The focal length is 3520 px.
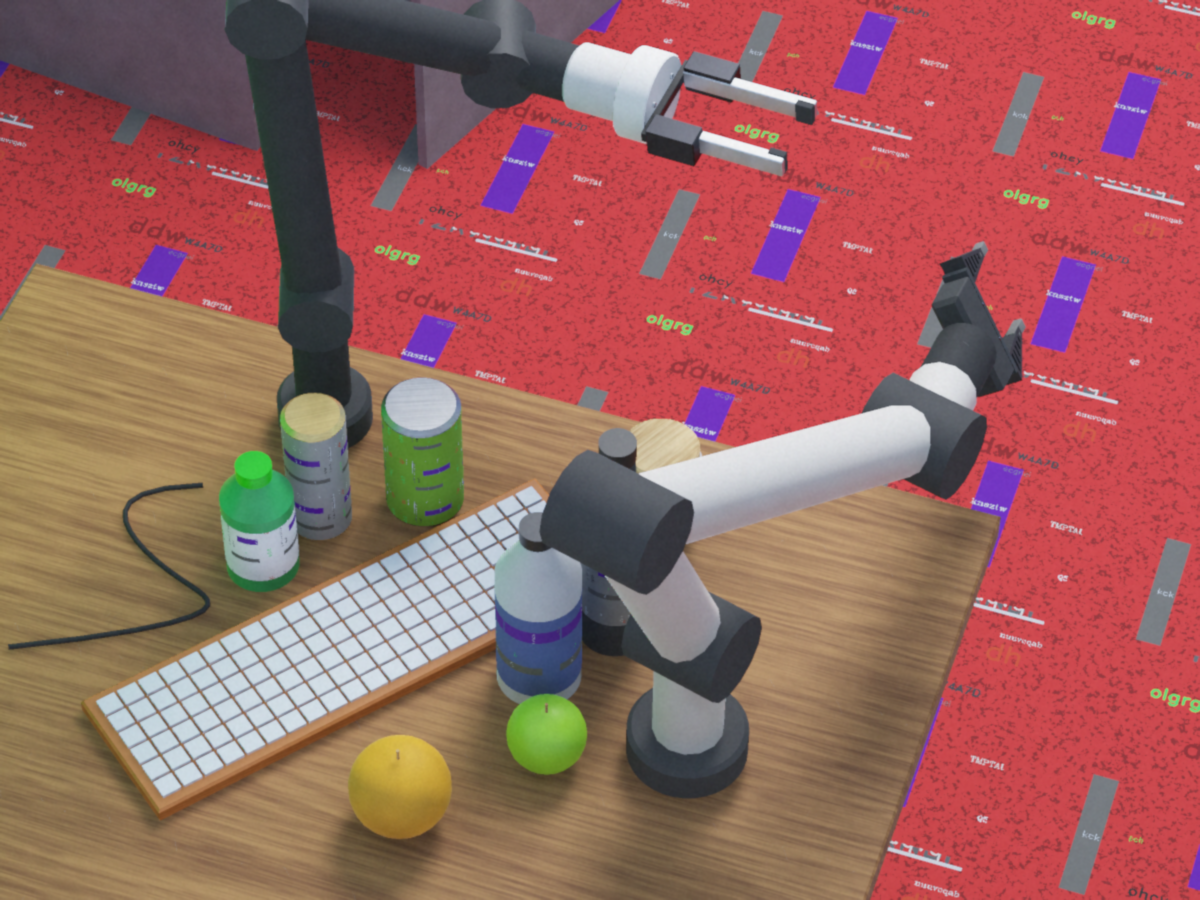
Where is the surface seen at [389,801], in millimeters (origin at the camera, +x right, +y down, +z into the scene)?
(-162, 270, 2707)

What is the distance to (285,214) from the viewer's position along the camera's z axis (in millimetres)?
2825

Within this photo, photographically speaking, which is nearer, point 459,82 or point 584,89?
point 584,89

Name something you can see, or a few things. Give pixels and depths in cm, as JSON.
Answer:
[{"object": "bottle", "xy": [537, 617], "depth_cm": 275.5}]

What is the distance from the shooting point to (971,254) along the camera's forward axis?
2.944 metres

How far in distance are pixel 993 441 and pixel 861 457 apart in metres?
1.498

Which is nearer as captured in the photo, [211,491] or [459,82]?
[211,491]

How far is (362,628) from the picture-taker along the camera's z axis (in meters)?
2.874

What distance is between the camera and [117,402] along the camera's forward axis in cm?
305.8

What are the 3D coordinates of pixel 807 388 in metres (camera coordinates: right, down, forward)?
(0.247, -0.073, 4.193)

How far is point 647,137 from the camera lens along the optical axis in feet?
9.232

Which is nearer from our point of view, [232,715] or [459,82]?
[232,715]

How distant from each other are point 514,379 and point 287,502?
53.09 inches

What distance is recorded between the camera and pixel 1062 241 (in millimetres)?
4358

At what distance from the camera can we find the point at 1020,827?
3.778 metres

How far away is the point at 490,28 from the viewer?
2856mm

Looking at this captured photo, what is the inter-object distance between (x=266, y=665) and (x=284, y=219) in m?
0.361

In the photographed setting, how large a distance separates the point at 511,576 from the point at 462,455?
219 millimetres
